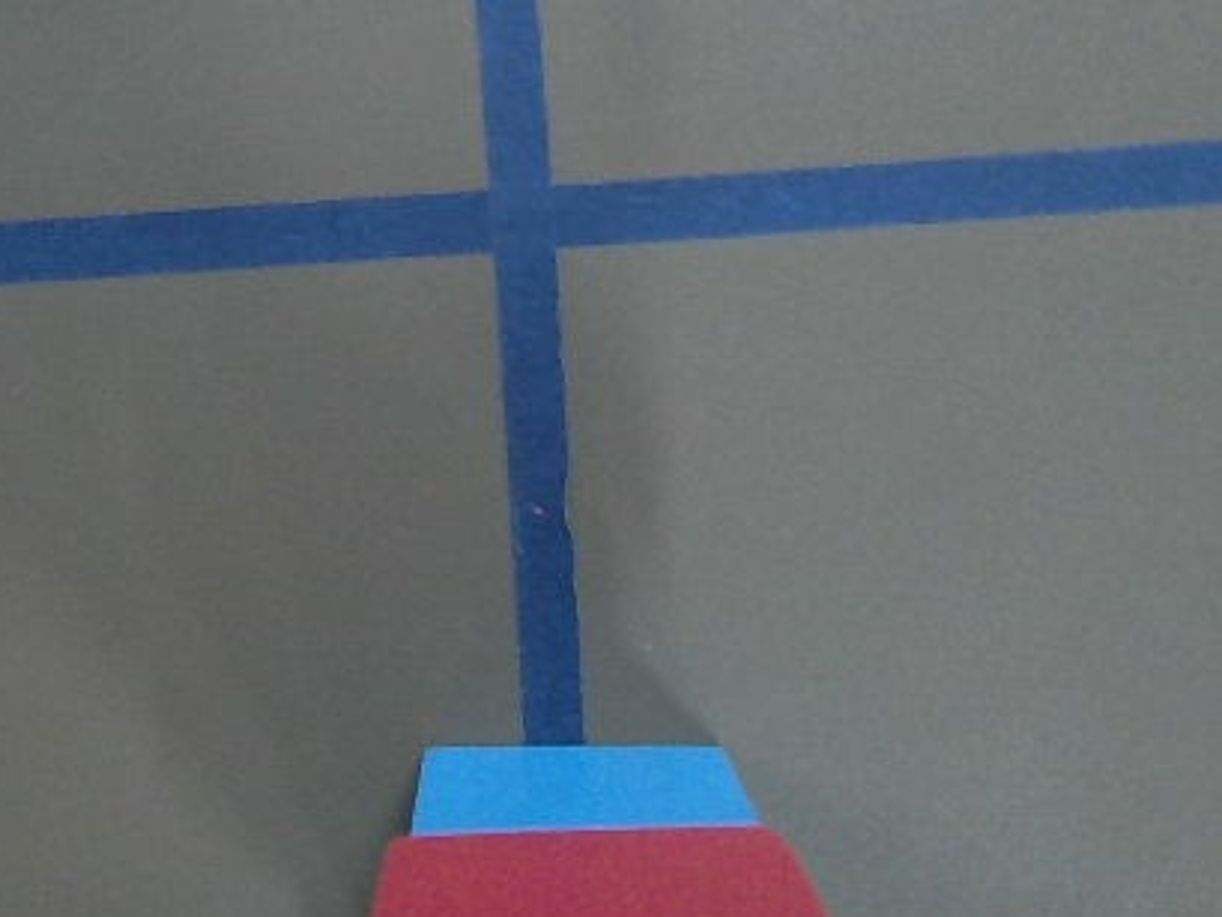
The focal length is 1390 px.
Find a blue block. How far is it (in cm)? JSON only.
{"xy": [572, 781], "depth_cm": 20.8}
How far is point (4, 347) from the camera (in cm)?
22.4
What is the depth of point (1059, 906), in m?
0.225
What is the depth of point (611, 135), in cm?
22.1
